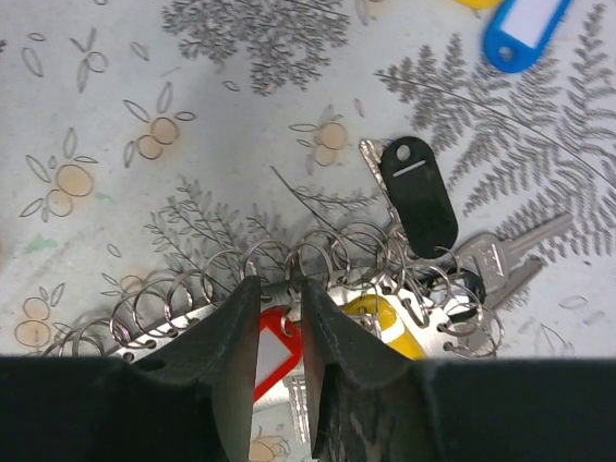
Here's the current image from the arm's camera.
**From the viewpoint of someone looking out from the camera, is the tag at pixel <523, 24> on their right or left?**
right

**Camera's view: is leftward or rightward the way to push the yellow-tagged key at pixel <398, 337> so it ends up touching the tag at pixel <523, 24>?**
rightward

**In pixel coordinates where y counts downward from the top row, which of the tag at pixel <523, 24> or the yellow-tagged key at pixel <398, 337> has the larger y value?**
the yellow-tagged key

